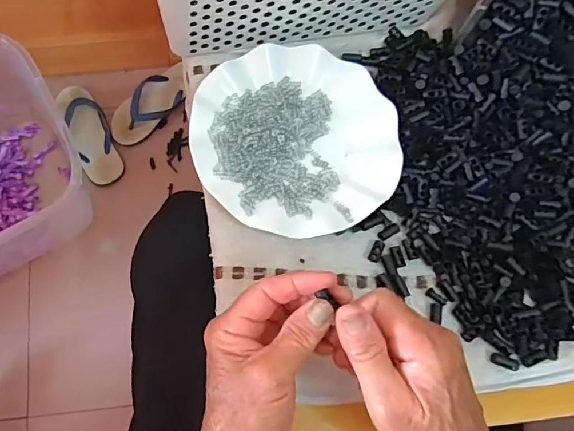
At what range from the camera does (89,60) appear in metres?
0.89

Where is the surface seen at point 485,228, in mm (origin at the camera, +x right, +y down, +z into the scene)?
(163, 9, 433)

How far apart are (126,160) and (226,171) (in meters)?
0.57

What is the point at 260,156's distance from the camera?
414mm

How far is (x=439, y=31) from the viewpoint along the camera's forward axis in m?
0.49

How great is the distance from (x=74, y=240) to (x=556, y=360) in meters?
0.72

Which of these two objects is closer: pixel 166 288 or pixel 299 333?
pixel 299 333

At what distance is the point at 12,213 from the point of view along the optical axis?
0.80 m

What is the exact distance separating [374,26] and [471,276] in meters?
0.25

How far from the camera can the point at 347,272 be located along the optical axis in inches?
16.28

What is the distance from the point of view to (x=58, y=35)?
792 millimetres

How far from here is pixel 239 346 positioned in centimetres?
30.0

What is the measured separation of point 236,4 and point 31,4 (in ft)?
1.84

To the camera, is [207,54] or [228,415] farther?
[207,54]

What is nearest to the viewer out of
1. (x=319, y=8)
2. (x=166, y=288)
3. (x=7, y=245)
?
(x=319, y=8)

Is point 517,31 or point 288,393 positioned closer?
point 288,393

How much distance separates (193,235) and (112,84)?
0.65 meters

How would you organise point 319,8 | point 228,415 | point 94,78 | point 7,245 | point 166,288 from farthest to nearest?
point 94,78 → point 7,245 → point 166,288 → point 319,8 → point 228,415

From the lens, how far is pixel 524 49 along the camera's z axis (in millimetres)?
428

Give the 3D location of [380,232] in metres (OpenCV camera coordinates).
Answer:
(0.077, 0.013, 0.424)

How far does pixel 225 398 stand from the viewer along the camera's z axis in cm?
28.9

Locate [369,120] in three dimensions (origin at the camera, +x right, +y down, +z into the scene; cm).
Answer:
(7.2, -8.9, 43.9)

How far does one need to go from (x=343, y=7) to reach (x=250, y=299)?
28.2 cm
